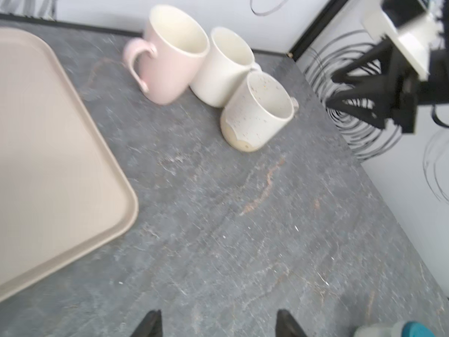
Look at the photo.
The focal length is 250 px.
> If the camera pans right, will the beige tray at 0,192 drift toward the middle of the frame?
No
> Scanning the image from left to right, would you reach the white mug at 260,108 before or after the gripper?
After
